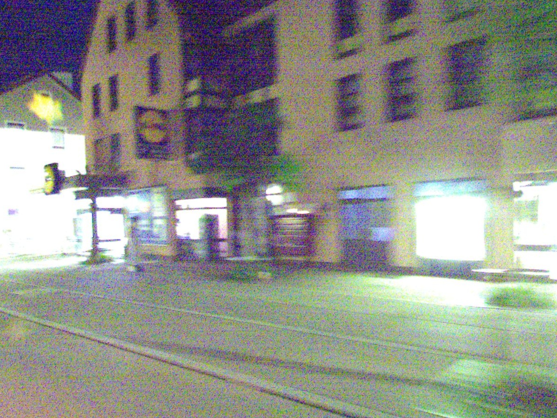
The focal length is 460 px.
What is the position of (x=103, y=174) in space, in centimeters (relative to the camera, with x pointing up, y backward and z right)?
(141, -1978, -738)

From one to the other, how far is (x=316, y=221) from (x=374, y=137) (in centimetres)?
330

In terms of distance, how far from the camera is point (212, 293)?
32.7ft

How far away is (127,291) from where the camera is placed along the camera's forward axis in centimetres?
1104

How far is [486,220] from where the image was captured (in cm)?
1115

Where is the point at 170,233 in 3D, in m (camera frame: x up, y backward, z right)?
(-1.00, -19.45, -4.52)

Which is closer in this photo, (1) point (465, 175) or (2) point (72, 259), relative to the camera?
(1) point (465, 175)

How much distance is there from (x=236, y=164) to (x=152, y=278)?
4074mm

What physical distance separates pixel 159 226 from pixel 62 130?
61.3 ft

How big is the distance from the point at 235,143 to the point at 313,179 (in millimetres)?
3320

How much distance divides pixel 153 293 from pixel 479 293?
690 cm

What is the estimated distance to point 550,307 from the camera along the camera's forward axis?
7175 millimetres

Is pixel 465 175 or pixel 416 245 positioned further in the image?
pixel 416 245

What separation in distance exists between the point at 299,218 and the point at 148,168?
8.74 meters

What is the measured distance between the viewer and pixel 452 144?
11.8m

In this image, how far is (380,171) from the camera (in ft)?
44.0

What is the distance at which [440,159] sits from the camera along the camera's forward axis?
12.0m

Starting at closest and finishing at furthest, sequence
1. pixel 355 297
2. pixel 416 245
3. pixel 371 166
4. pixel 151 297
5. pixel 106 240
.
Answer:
1. pixel 355 297
2. pixel 151 297
3. pixel 416 245
4. pixel 371 166
5. pixel 106 240

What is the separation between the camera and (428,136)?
40.2ft

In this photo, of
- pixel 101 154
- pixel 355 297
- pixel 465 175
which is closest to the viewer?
pixel 355 297

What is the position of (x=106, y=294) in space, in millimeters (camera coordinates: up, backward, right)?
(-1939, -10781, -3997)

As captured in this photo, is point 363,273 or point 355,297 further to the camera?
point 363,273

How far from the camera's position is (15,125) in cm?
3180
